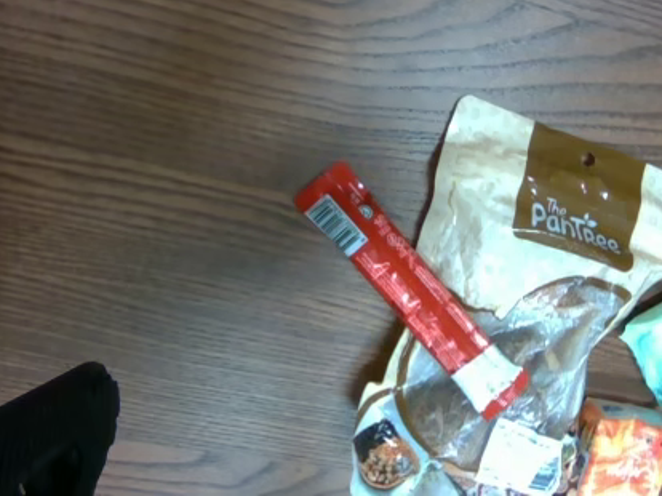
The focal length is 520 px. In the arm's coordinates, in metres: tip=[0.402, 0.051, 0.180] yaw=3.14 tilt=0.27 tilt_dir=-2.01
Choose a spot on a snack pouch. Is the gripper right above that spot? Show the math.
Snack pouch: pixel (560, 224)
Going straight down, the gripper lands at: (344, 202)
Offset right in the image: about 0.109 m
Offset up in the image: about -0.010 m
Image right, in the arm's axes = (cos(yaw), sin(yaw)) = (cos(3.14), sin(3.14)) = (-1.000, 0.002)
Image up, in the arm's axes = (-sin(yaw), cos(yaw)) = (-0.002, -1.000)
Move = offset right * image right + offset up * image up = 0.109 * (-1.000, 0.002) + (-0.010) * (-0.002, -1.000) = (-0.109, 0.010) m
Target = tip + move = (0.402, 0.051) + (-0.109, 0.010) = (0.293, 0.061) m
Distance to move = sqrt((-0.109)^2 + 0.010^2) = 0.109 m
Lined up (within 0.02 m)? 0.109 >= 0.02, so no
